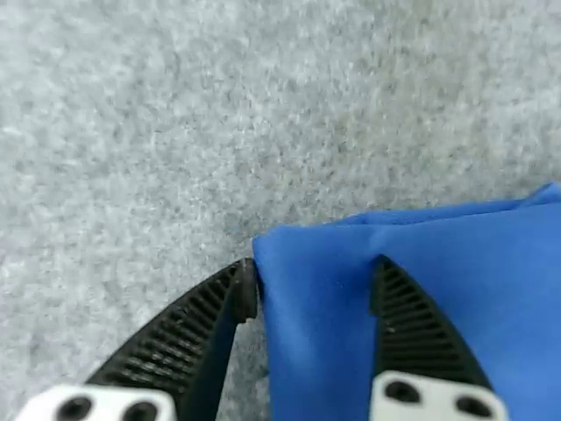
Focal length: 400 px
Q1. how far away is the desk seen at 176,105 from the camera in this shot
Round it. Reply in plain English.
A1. It's about 0.12 metres away.

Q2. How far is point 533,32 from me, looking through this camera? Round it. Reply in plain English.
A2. Roughly 0.13 metres from the viewpoint.

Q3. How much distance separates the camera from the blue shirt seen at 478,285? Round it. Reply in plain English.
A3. 0.13 metres or so.

